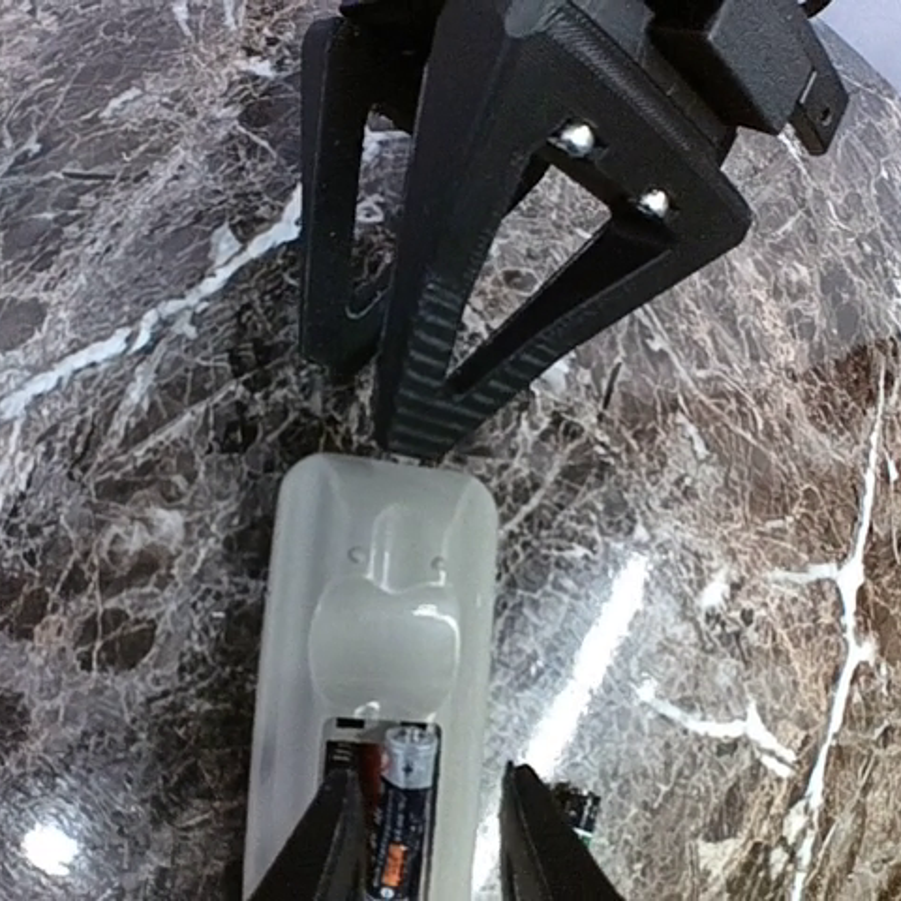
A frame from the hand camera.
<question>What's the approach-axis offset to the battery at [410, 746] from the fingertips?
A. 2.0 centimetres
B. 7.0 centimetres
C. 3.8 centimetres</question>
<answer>A</answer>
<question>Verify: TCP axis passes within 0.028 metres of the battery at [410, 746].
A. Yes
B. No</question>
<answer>A</answer>
